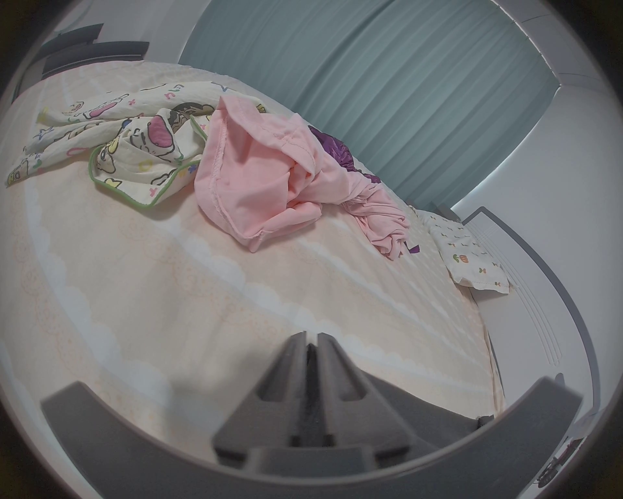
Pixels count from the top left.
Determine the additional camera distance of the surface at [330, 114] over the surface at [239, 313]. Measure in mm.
Looks like 1029 mm.
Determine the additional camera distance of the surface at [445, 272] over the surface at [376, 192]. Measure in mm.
Looks like 265 mm.
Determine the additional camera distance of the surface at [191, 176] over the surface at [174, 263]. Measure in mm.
Looks like 22 mm.
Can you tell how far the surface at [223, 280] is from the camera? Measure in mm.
Around 98 mm.
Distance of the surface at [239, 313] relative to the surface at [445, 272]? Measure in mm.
Just about 722 mm.
